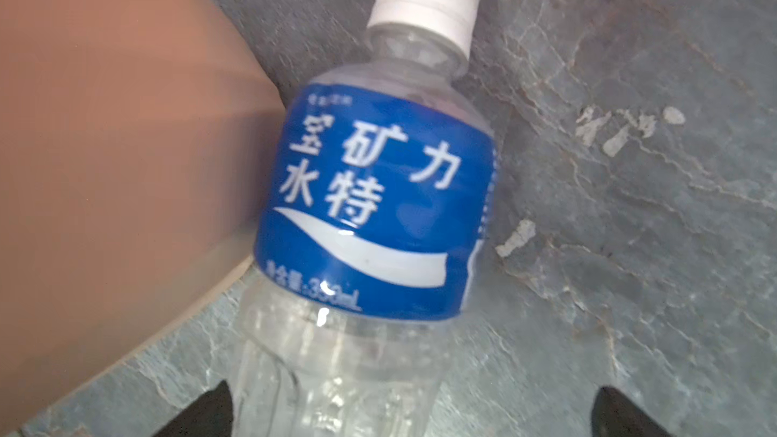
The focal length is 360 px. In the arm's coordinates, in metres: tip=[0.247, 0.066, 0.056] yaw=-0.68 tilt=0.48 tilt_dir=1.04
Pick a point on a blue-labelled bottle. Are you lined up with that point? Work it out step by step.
Blue-labelled bottle: at (371, 226)
Spot straight below the gripper: (409, 344)
Offset right in the image: about -0.006 m
Offset up in the image: about 0.047 m
Image right, in the arm's axes = (cos(yaw), sin(yaw)) = (cos(-0.68), sin(-0.68)) = (0.778, -0.629)
Image up, in the arm's axes = (-sin(yaw), cos(yaw)) = (0.629, 0.778)
Move = offset right * image right + offset up * image up = -0.006 * (0.778, -0.629) + 0.047 * (0.629, 0.778) = (0.025, 0.040) m
Goal = tip + move = (0.247, 0.066) + (0.025, 0.040) = (0.272, 0.106) m
Distance to move = sqrt(0.025^2 + 0.040^2) = 0.047 m
Lined up (within 0.02 m)? 0.047 >= 0.02, so no
